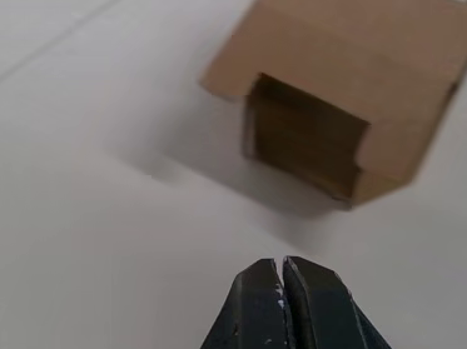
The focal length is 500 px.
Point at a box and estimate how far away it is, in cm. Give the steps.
Position in the image: (351, 73)
Edge pixels: (244, 16), (442, 117)
Apparent span = sqrt((442 - 244)**2 + (117 - 16)**2) = 222 px
True span ~ 9.7 cm
Depth = focal length * true span / apparent span = 500 * 9.7 / 222 = 21.8 cm
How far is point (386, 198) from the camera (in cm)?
24.5
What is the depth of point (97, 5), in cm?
32.3
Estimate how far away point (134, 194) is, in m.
0.239
